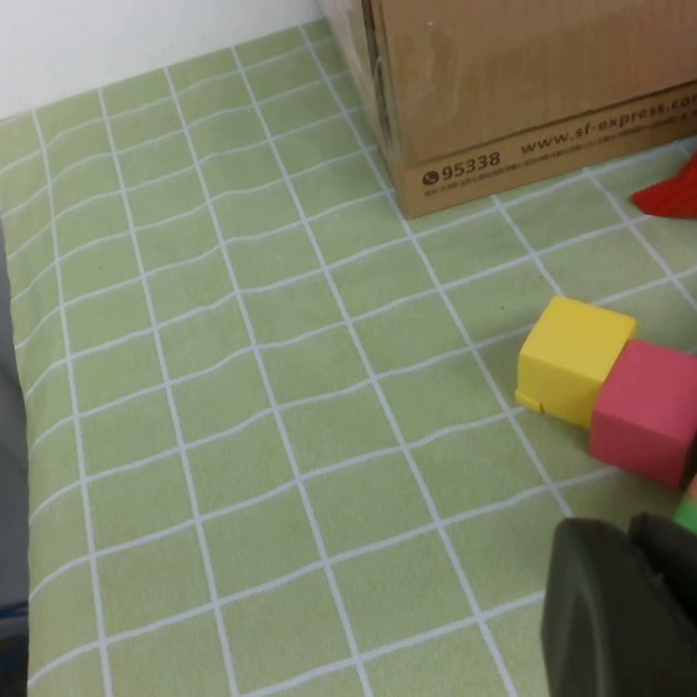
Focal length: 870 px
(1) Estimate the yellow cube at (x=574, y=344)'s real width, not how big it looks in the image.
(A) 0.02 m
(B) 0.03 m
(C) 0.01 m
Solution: B
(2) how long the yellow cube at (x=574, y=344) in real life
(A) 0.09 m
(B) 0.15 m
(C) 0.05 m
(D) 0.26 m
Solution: C
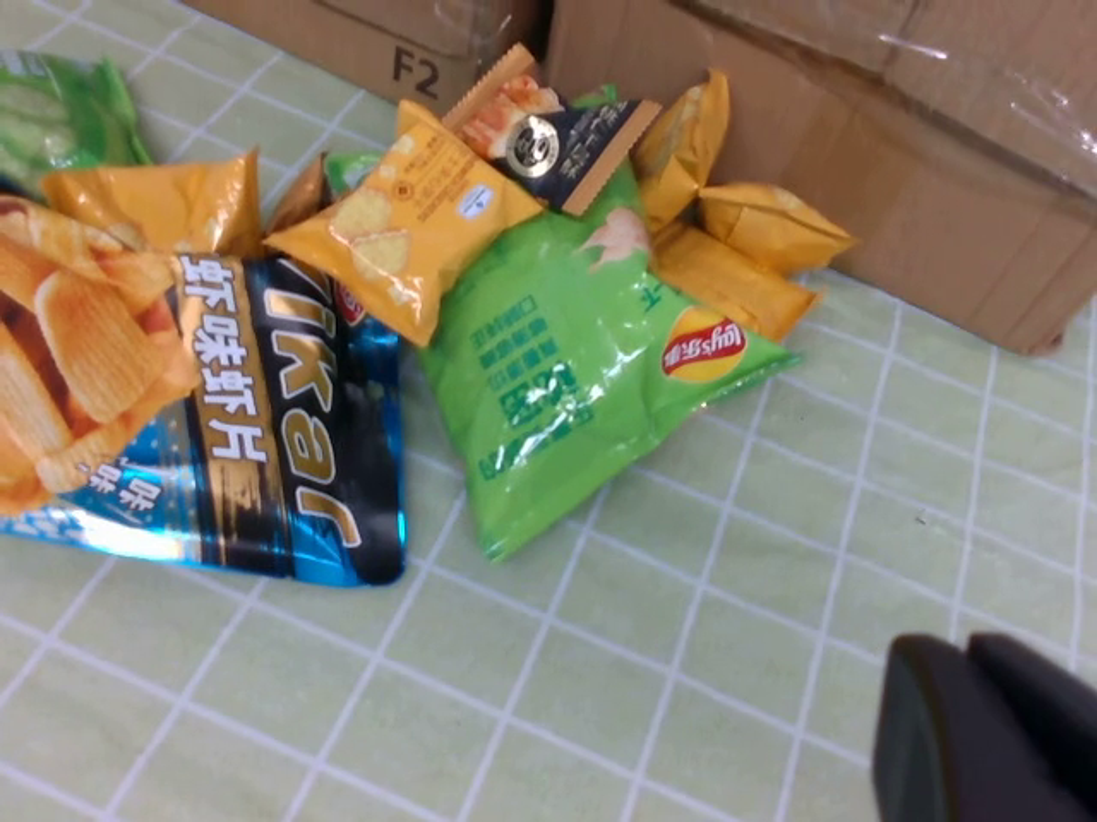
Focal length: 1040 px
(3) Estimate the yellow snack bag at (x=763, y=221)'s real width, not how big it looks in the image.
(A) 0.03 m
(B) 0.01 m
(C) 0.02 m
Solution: A
